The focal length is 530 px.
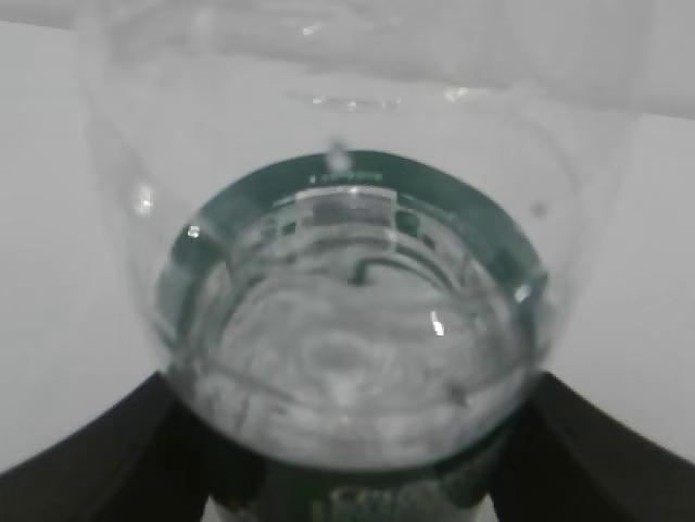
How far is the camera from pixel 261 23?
1.115 feet

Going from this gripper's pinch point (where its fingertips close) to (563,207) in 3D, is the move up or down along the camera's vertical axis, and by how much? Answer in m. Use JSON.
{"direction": "up", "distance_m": 0.041}

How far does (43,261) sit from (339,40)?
230 mm

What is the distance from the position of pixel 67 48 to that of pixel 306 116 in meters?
0.14

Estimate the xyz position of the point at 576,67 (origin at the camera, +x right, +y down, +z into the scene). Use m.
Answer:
(0.141, -0.107, 0.334)

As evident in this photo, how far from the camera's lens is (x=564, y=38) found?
327 millimetres

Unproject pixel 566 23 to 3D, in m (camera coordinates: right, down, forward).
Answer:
(0.130, -0.131, 0.324)

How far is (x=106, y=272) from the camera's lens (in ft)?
0.58

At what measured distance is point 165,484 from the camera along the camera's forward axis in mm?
83

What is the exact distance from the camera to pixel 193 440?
0.09 m

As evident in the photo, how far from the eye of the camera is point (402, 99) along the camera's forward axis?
31.8 cm

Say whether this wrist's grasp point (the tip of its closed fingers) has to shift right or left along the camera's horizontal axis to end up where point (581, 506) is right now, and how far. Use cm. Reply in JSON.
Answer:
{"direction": "right", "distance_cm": 3.2}

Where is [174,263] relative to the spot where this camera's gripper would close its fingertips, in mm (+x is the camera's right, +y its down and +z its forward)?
(-60, -18, 65)

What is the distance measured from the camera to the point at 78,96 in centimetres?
26.7

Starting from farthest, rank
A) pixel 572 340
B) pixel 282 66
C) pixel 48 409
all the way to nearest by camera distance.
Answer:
pixel 282 66, pixel 572 340, pixel 48 409

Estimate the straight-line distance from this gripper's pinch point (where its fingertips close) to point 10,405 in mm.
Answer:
90

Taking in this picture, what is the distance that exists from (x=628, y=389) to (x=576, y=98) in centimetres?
22.9

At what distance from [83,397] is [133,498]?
0.280ft

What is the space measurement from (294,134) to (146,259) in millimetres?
121

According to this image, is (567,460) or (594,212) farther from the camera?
(594,212)

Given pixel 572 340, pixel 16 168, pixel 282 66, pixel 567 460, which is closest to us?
pixel 567 460

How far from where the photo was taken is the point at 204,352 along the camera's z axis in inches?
4.11

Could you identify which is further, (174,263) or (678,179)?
(678,179)

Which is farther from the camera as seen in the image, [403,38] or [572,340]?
[403,38]

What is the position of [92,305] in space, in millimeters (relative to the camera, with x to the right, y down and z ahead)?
(-80, 20, 167)

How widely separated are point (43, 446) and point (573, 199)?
0.22 metres

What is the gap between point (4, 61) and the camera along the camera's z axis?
286 mm
